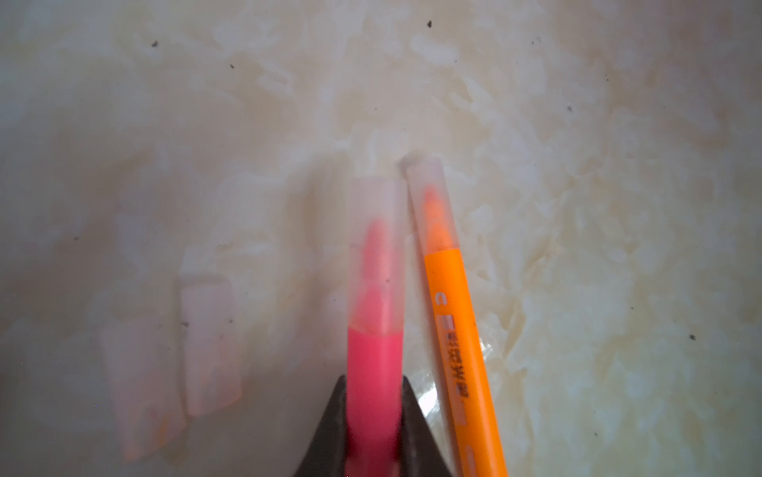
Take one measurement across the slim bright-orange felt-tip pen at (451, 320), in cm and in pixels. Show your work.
True size ~ 1.5 cm
Endpoints: (435, 324), (475, 316)
Apparent size = sqrt((475 - 435)**2 + (324 - 316)**2) = 41 px
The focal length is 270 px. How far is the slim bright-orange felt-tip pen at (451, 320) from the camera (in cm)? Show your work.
Distance from the camera = focal length * true size / apparent size = 270 * 1.5 / 41 = 9.9 cm
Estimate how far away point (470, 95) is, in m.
0.135
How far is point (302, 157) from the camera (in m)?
0.112
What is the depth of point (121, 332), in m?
0.089
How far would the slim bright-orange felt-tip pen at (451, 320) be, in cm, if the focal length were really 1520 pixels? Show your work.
Distance from the camera = focal length * true size / apparent size = 1520 * 1.5 / 41 = 55.6 cm
